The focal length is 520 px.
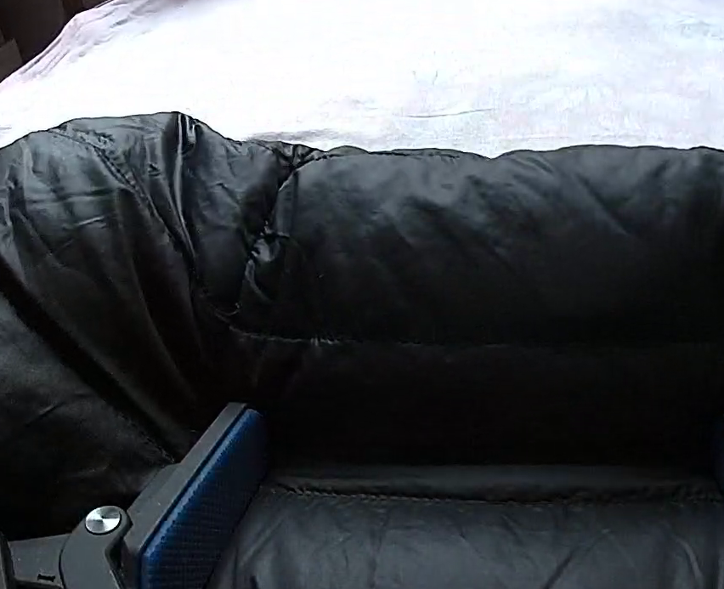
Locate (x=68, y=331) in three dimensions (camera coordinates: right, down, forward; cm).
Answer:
(-6.6, 0.9, 10.4)

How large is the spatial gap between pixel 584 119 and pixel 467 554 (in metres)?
0.19

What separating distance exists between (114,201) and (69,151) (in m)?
0.03

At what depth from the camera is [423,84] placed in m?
0.25

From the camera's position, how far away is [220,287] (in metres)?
0.11

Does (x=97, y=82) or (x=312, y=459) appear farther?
(x=97, y=82)

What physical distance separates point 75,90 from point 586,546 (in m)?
0.50

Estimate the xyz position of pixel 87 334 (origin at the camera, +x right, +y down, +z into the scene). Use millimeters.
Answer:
(-62, 10, 106)

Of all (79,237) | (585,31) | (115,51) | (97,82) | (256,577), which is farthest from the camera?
(115,51)

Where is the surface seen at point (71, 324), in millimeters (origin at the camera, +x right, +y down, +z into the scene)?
(-66, 7, 104)

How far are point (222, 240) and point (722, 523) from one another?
122 mm

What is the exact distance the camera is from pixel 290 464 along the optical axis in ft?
0.38

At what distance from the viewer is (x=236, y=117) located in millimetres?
270

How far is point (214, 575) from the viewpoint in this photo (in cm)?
8.7

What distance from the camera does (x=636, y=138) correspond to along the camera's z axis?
0.614 ft

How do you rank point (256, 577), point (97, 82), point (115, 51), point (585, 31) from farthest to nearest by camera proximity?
point (115, 51) > point (97, 82) > point (585, 31) > point (256, 577)

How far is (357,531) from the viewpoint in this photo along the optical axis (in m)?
0.10

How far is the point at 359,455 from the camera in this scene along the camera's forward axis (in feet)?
0.36

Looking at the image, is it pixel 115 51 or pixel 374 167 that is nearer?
pixel 374 167

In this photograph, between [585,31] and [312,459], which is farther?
[585,31]

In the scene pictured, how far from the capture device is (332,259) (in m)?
0.11

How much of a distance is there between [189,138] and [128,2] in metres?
0.68

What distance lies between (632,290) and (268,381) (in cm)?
7.6
